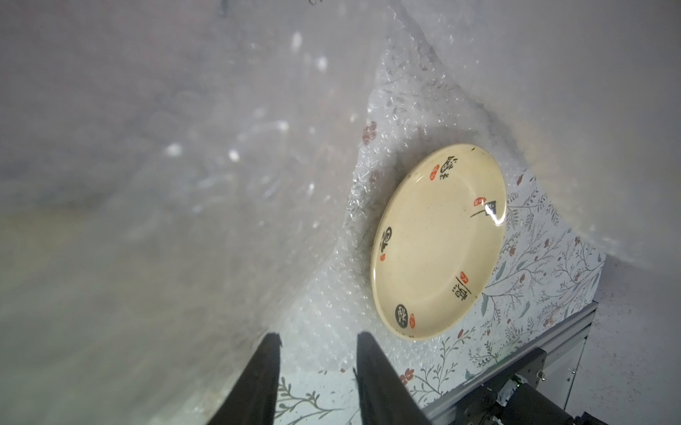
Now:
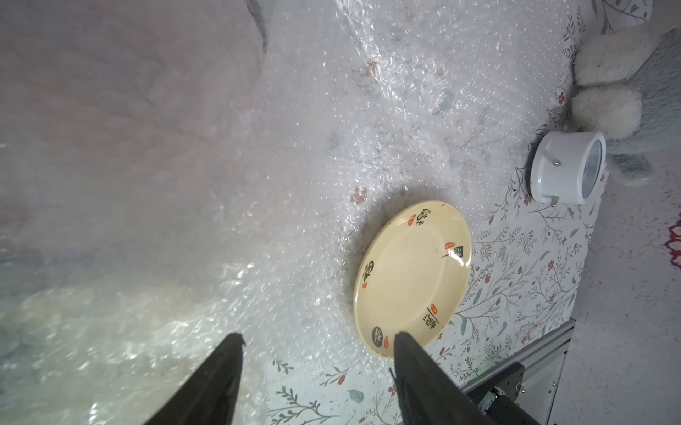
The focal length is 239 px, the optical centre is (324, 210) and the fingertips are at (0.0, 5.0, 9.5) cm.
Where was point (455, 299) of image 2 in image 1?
[489, 264]
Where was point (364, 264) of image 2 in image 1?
[381, 231]
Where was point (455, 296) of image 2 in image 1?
[488, 261]
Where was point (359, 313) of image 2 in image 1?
[378, 290]
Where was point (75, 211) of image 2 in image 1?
out of view
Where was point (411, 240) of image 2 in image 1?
[434, 198]
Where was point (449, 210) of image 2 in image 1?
[481, 155]
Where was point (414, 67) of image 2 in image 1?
out of view
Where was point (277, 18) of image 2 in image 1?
out of view
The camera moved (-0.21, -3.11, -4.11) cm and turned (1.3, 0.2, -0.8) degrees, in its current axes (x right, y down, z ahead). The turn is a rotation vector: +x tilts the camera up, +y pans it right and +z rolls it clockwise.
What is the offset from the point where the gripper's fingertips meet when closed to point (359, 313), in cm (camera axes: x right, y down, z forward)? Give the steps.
In image 1: (378, 290)
Lens distortion: small, but non-square pixels can throw off triangulation
Depth by eye ≈ 20.1 cm
Right of the camera ≈ 3.0 cm
Down from the camera ≈ 8.1 cm
Offset = (right, down, depth) - fingertips = (3.0, 8.1, 20.1) - (0.0, 5.0, 9.5) = (3.0, 3.1, 10.6) cm
Is that point where the fingertips would close? no
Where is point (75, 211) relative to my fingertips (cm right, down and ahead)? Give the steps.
In image 1: out of view, so can't triangulate
Depth by eye ≈ 11.8 cm
Right of the camera = (x - centre x) * depth / focal length = (75 - 324) * 11.8 / 239 = -12.3 cm
Down from the camera = (y - centre y) * depth / focal length = (211 - 210) * 11.8 / 239 = 0.0 cm
Offset = (right, down, depth) - fingertips = (-12.3, 0.0, 11.8) - (0.0, 5.0, 9.5) = (-12.3, -5.0, 2.3) cm
Is that point where the fingertips would close? no
